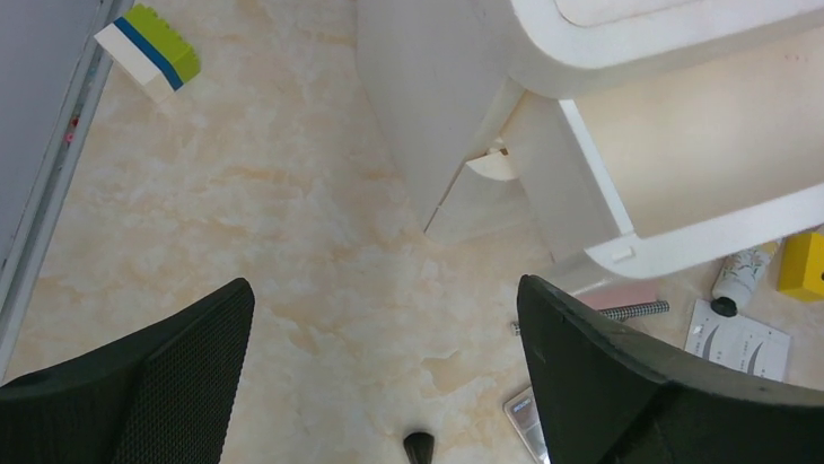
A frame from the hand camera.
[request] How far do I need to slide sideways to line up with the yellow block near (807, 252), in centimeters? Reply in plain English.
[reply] Should be 34.3 centimeters to the right.
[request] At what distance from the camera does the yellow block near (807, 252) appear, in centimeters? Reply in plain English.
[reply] Approximately 39.1 centimeters.
